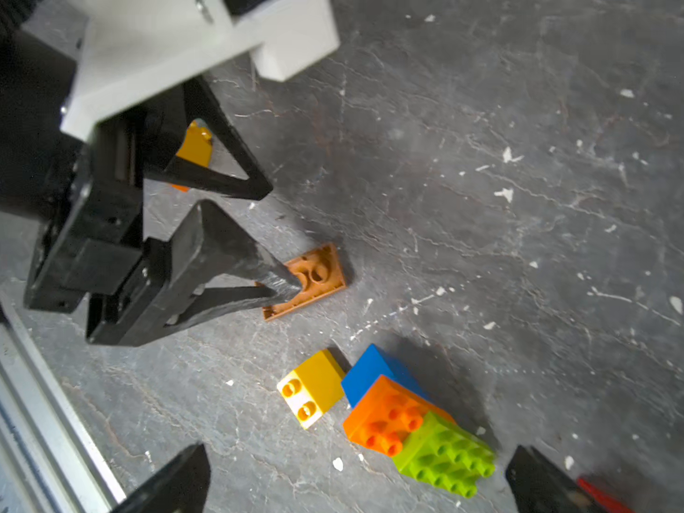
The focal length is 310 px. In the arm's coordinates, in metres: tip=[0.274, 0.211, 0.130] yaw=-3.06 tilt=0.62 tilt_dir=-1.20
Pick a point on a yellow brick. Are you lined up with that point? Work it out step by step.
Yellow brick: pixel (314, 386)
Where the gripper would land if lowered vertically: (391, 409)
Error right in the picture ≈ -0.054 m
Error up in the picture ≈ 0.002 m
Picture right, in the arm's axes = (cos(yaw), sin(yaw)) = (cos(-3.06), sin(-3.06)) = (-0.997, -0.082)
Picture up, in the arm's axes = (-sin(yaw), cos(yaw)) = (0.082, -0.997)
Move = error right × picture right + error up × picture up = -0.054 × (-0.997, -0.082) + 0.002 × (0.082, -0.997) = (0.054, 0.002) m
Goal = tip + move = (0.274, 0.211) + (0.054, 0.002) = (0.328, 0.213) m
Length of the move = √(0.054² + 0.002²) = 0.054 m
Lined up (within 0.02 m)? 0.054 ≥ 0.02, so no
